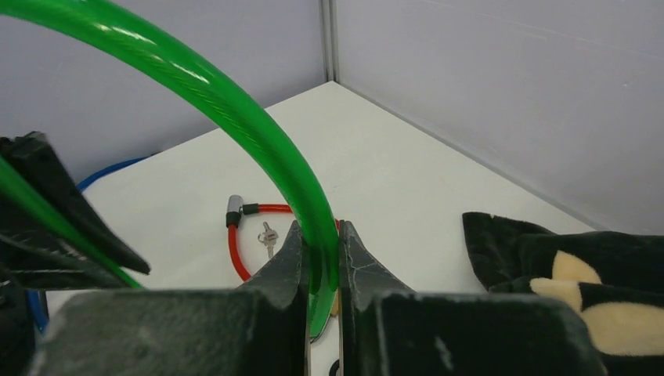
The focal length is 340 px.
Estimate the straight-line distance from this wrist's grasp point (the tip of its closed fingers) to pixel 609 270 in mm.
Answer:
300

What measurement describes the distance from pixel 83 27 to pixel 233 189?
566 mm

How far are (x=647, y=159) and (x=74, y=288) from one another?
2.170 feet

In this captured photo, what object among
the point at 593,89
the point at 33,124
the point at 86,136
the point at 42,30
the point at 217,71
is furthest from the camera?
the point at 86,136

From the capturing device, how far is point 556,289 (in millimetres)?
307

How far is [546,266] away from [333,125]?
50.7cm

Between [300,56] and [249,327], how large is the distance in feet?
2.897

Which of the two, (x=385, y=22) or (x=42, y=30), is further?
(x=385, y=22)

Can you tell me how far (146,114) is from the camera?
696 mm

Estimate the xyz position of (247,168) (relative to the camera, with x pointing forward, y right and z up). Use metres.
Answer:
(0.661, -0.161, 0.040)

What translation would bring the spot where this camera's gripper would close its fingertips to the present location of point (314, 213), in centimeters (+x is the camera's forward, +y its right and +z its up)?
(-4.4, -0.3, 0.9)

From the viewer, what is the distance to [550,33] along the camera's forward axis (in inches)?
18.48

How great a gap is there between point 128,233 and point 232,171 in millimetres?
207

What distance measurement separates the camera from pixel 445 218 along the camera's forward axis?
1.785 feet

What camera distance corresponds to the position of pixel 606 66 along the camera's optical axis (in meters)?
0.437

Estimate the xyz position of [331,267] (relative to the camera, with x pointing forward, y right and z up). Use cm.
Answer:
(9.2, 0.0, -2.1)

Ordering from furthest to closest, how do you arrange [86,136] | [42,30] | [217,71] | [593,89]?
[86,136], [42,30], [593,89], [217,71]

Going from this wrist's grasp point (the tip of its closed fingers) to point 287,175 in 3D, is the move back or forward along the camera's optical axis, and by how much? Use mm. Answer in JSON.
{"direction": "back", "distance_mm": 53}

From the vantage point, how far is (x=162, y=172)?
66.9 centimetres

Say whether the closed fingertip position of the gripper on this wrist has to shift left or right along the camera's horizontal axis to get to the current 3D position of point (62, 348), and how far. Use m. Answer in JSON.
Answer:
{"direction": "left", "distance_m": 0.024}

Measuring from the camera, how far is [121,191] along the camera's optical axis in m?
0.638

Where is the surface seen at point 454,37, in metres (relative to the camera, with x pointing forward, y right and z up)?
(0.589, 0.217, 0.265)

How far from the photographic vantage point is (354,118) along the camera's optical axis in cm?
76.6

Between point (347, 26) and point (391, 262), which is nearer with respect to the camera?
point (391, 262)

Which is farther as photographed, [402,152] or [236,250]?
[402,152]

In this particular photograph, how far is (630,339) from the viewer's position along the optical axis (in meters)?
0.251

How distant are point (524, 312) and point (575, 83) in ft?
1.877
